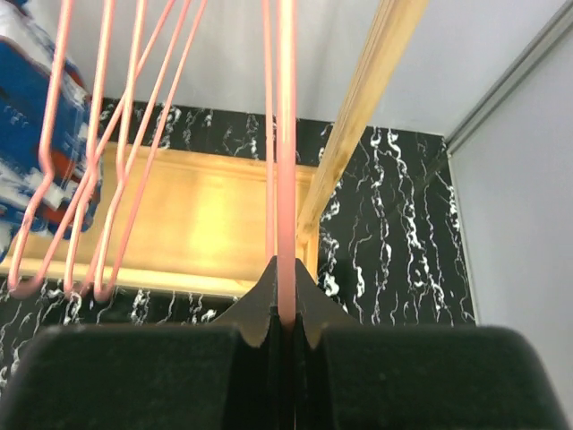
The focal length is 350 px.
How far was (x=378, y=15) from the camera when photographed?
0.795 ft

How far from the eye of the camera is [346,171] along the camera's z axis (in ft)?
2.316

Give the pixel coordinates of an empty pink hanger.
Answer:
(286, 161)

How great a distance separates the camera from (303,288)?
0.104m

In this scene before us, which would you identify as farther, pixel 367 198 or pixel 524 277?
pixel 367 198

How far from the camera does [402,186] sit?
2.317 ft

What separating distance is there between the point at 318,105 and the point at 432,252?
36.4 centimetres

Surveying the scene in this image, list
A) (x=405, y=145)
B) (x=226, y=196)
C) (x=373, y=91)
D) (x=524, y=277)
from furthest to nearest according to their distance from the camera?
1. (x=405, y=145)
2. (x=226, y=196)
3. (x=524, y=277)
4. (x=373, y=91)

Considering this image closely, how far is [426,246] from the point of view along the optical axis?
658mm

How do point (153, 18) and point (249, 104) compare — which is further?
point (249, 104)

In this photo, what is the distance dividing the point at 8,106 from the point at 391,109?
623 mm

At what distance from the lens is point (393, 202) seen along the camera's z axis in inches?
27.15

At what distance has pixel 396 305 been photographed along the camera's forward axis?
0.605 m

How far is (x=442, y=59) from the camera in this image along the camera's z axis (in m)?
0.594

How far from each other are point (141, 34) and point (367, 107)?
1.417ft

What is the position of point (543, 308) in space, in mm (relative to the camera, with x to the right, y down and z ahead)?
(365, 130, 500)

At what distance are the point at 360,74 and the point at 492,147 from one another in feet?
1.589

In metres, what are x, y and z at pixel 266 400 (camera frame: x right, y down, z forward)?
(-0.004, 0.033, 0.062)
